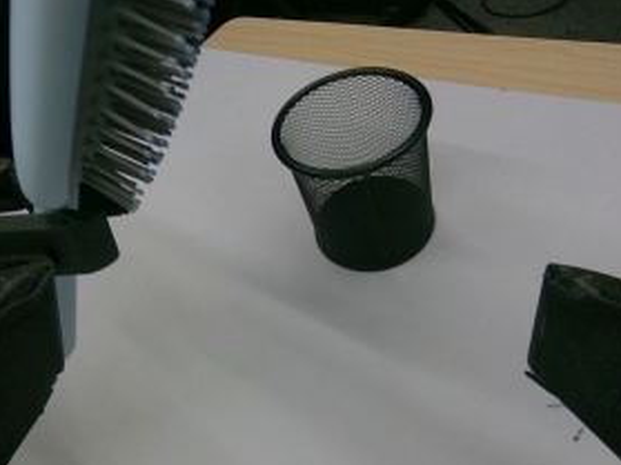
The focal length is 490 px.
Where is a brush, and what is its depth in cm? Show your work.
Pixel: (105, 34)
Endpoints: (12, 96), (183, 96)
Size in pixels = 183 - 12 = 171 px
Actual size: about 3.9 cm
Depth = focal length * actual size / size in pixels = 490 * 3.9 / 171 = 11.2 cm
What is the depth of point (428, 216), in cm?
30.7
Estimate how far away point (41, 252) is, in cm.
15.7
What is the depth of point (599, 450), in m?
0.221
